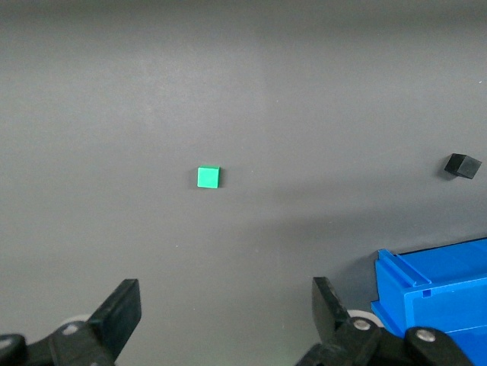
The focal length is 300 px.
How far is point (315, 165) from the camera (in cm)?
56.0
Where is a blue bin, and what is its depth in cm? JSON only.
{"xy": [431, 287], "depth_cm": 45.0}
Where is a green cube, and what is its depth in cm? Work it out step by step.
Position in the image: (208, 174)
Edges: (207, 188), (209, 166)
Apparent span = √((209 - 207)² + (188 - 166)²) = 22 px
Physical span ≈ 4.0 cm
Distance = focal length × physical span / apparent span = 300 × 4.0 / 22 = 54.5 cm
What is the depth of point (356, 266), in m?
0.60
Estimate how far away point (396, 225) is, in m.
0.59
